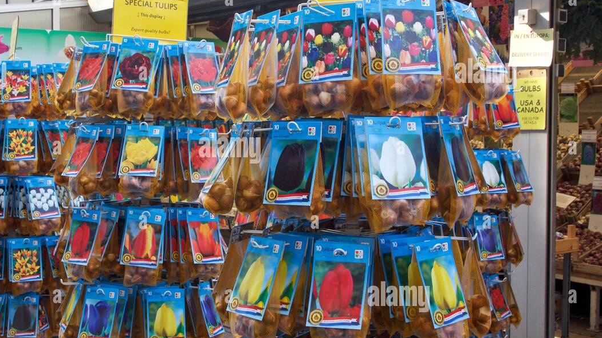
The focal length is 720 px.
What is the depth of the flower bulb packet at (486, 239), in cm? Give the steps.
Endpoints: (482, 213), (492, 260)
Physical size ≈ 27.7 cm
Size in the image = √((492 - 482)² + (260 - 213)²) = 48 px
Distance from the camera = focal length × physical size / size in the image = 720 × 27.7 / 48 = 415.5 cm
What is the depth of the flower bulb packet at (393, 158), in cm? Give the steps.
Endpoints: (397, 116), (397, 200)
Physical size ≈ 28.3 cm
Size in the image = 200 - 116 = 84 px
Distance from the camera = focal length × physical size / size in the image = 720 × 28.3 / 84 = 242.6 cm
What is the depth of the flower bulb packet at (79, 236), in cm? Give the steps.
Endpoints: (87, 208), (75, 264)
Physical size ≈ 31.4 cm
Size in the image = √((87 - 75)² + (264 - 208)²) = 57 px
Distance from the camera = focal length × physical size / size in the image = 720 × 31.4 / 57 = 396.6 cm
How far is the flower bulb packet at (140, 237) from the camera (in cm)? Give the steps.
Endpoints: (142, 207), (142, 267)
Physical size ≈ 31.8 cm
Size in the image = 267 - 207 = 60 px
Distance from the camera = focal length × physical size / size in the image = 720 × 31.8 / 60 = 381.6 cm
